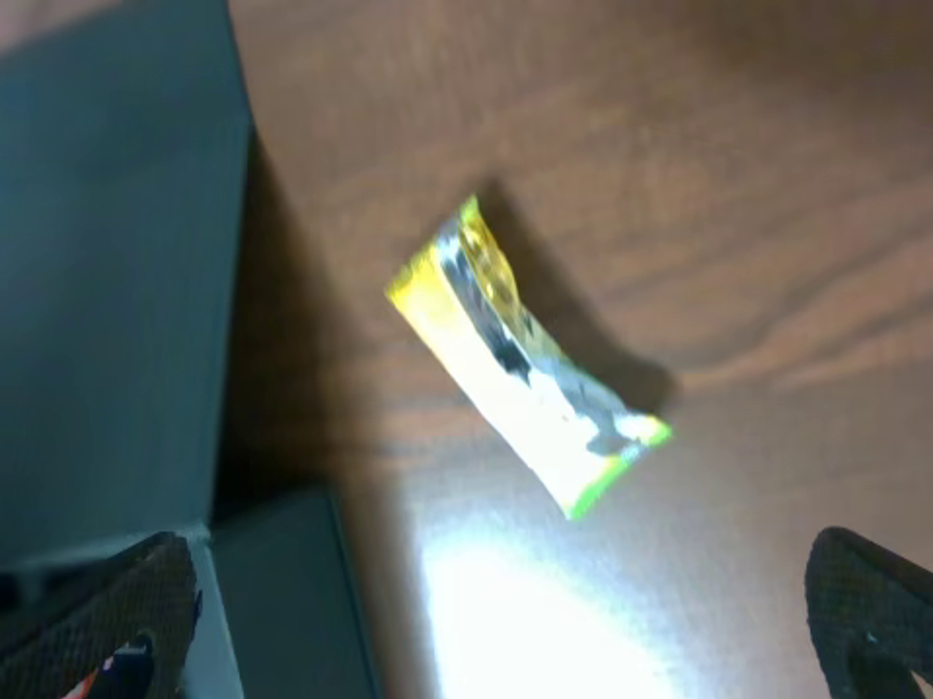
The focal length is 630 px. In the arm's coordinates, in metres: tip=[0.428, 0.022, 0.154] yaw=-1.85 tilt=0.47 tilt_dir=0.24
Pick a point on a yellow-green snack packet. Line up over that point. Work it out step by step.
Yellow-green snack packet: at (563, 419)
Going straight down, the gripper lands at: (583, 438)
Error right in the picture ≈ -0.007 m
Error up in the picture ≈ 0.006 m
Picture right, in the arm's axes = (cos(yaw), sin(yaw)) = (cos(-1.85), sin(-1.85)) = (-0.276, -0.961)
Picture up, in the arm's axes = (-sin(yaw), cos(yaw)) = (0.961, -0.276)
Move = error right × picture right + error up × picture up = -0.007 × (-0.276, -0.961) + 0.006 × (0.961, -0.276) = (0.008, 0.005) m
Goal = tip + move = (0.428, 0.022) + (0.008, 0.005) = (0.436, 0.027) m
Distance to move = √(0.008² + 0.005²) = 0.009 m
Already lined up (within 0.02 m)? 0.009 < 0.02, so yes
